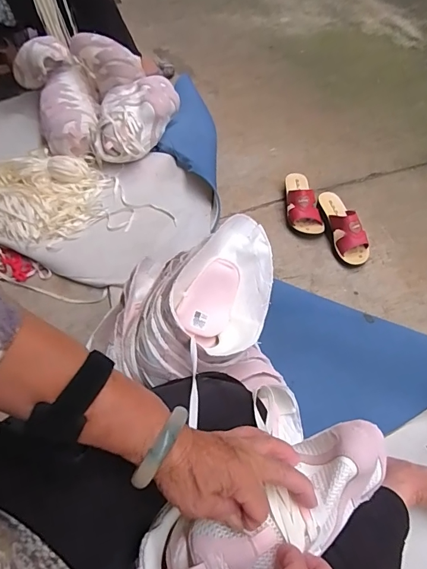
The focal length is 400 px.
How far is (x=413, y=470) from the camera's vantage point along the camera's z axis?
61.2 centimetres

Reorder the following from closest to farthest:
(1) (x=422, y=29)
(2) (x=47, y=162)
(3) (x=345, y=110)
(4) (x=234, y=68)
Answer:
(2) (x=47, y=162) → (3) (x=345, y=110) → (4) (x=234, y=68) → (1) (x=422, y=29)

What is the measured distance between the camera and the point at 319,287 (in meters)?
0.926

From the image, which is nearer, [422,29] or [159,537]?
[159,537]

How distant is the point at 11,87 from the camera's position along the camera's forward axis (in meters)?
1.329

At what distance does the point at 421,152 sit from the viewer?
1187 mm

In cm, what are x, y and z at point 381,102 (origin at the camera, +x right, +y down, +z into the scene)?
(59.7, -64.4, 136.6)

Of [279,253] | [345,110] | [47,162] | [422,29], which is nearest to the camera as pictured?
[279,253]

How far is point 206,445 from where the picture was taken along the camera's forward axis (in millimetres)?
319

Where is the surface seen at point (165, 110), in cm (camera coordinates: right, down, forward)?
(-12.5, -47.7, 112.5)

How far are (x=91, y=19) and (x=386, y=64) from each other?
1080 millimetres

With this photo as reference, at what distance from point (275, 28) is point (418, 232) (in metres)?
1.200

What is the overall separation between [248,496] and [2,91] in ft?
4.771

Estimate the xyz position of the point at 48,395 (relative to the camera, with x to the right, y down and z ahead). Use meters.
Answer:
(-0.111, 0.076, 0.287)

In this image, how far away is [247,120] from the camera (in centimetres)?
133.8

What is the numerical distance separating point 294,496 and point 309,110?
1297 mm

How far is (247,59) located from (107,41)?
58.9 cm

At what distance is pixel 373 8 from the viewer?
6.015 feet

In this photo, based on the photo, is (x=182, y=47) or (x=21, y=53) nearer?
(x=21, y=53)

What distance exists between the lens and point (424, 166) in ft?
3.792

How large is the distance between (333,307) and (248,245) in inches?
11.22

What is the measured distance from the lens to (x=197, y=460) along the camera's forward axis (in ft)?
0.999
